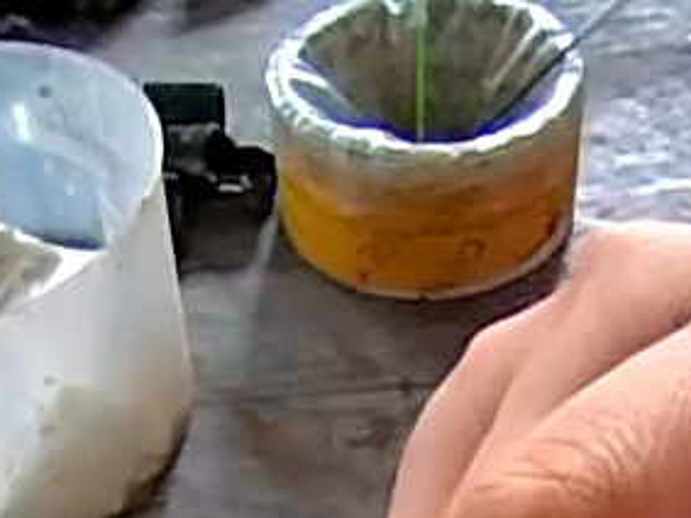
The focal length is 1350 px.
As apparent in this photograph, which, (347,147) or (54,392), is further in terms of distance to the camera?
(347,147)

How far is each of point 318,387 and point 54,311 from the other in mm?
98

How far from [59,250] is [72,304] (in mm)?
101

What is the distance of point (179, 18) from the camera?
507 millimetres

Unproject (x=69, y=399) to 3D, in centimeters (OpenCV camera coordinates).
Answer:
(-6.1, 3.1, 29.4)

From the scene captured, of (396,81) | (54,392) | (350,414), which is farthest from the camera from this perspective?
(396,81)

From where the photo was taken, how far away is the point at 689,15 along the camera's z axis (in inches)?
18.83

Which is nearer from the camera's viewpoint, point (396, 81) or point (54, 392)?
point (54, 392)

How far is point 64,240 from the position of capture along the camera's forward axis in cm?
38.2

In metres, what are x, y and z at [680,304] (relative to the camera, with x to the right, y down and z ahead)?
(0.034, 0.005, 0.142)

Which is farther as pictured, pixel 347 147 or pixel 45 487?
pixel 347 147

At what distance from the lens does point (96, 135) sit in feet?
1.162

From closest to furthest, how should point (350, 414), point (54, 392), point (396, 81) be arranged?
point (54, 392) → point (350, 414) → point (396, 81)

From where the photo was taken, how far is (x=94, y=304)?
285mm

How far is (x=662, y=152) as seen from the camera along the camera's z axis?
16.78 inches

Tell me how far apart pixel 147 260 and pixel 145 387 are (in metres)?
0.032

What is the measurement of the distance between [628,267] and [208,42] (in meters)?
0.360

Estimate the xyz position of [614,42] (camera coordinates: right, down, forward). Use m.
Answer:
(0.089, -0.072, 0.462)

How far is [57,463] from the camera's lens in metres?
0.301

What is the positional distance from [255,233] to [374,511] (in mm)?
109

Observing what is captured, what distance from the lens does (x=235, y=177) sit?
1.321 ft

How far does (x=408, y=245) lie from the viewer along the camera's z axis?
369 millimetres
